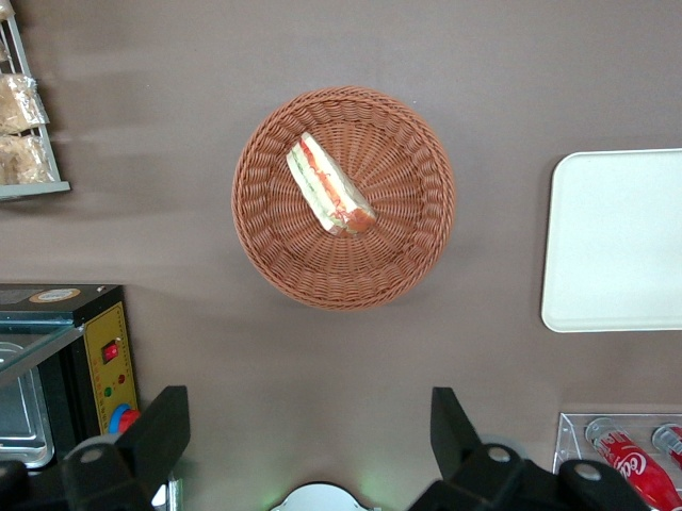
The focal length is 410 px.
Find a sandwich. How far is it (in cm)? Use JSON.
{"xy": [327, 188], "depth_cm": 48.7}
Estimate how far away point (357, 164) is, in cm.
56.1
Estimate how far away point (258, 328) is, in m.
0.652
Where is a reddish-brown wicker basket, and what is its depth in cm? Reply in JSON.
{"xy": [266, 245], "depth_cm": 58.6}
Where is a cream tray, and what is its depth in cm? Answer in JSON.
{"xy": [618, 238], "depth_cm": 59.2}
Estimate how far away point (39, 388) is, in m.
0.540
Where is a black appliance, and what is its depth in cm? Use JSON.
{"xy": [63, 362], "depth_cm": 52.5}
